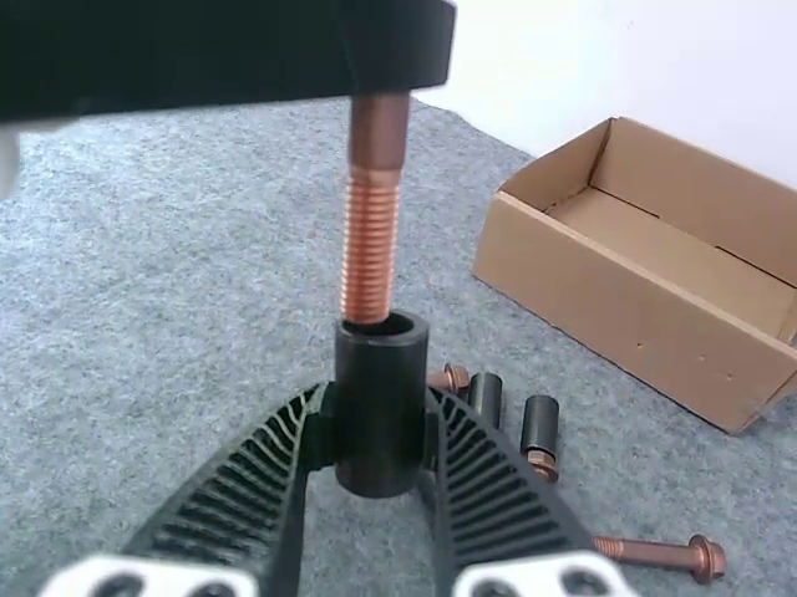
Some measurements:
the black sleeve seen at <380, 411> physical width: 2.0cm
the black sleeve seen at <380, 411> overall length: 4.1cm
